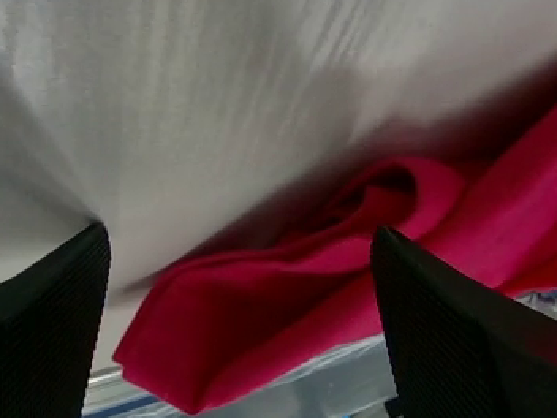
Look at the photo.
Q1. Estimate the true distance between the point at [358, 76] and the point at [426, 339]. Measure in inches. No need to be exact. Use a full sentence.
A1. From the point at [358, 76] to the point at [426, 339] it is 2in.

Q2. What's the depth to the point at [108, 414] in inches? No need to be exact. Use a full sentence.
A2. Relative to the camera, the point at [108, 414] sits at a depth of 12in.

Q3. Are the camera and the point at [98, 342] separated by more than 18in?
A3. no

